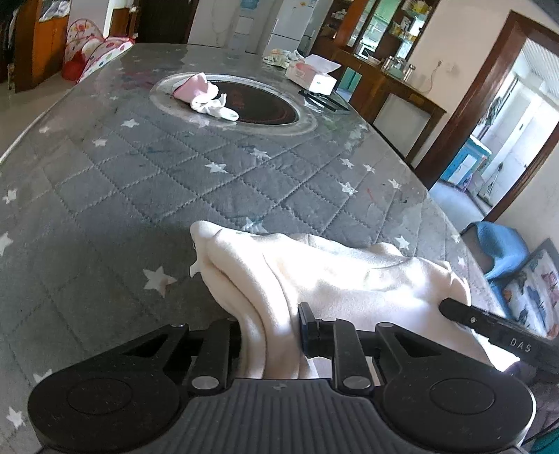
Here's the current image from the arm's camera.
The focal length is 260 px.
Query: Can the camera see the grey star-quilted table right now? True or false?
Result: True.
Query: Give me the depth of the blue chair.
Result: 774 mm.
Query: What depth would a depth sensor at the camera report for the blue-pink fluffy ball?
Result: Not in the image.
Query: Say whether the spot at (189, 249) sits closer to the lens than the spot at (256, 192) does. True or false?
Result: True.
